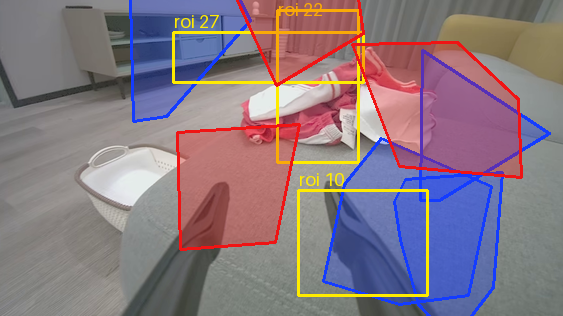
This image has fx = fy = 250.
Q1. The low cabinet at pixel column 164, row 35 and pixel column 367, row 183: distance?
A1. Roughly 205.8 centimetres

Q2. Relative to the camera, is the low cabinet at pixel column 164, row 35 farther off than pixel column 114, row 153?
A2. Yes

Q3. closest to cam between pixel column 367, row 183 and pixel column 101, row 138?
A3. Pixel column 367, row 183

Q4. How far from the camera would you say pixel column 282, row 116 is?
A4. Roughly 36.3 centimetres

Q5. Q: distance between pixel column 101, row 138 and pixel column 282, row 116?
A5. Roughly 111.9 centimetres

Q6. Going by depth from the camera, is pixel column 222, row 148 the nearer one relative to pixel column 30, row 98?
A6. Yes

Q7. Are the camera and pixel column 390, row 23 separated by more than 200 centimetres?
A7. Yes

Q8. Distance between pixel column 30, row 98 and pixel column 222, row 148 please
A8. Roughly 181.4 centimetres

